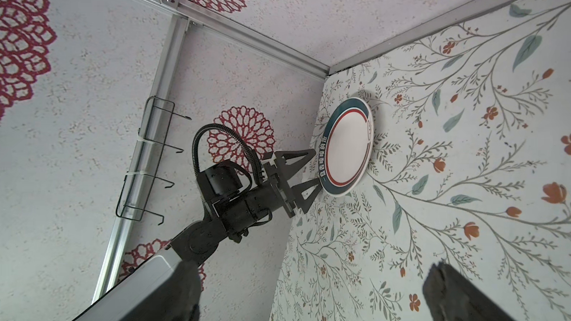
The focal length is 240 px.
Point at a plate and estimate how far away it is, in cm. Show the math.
Position in the image: (347, 146)
Edges: (333, 195), (358, 97)
Size in pixels = sqrt((358 - 333)^2 + (195 - 97)^2) = 101 px
Actual size: about 17.8 cm
Distance from the camera = focal length * actual size / size in pixels = 240 * 17.8 / 101 = 42.3 cm
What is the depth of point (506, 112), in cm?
23.5
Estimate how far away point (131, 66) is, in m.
0.518
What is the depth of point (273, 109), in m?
0.661
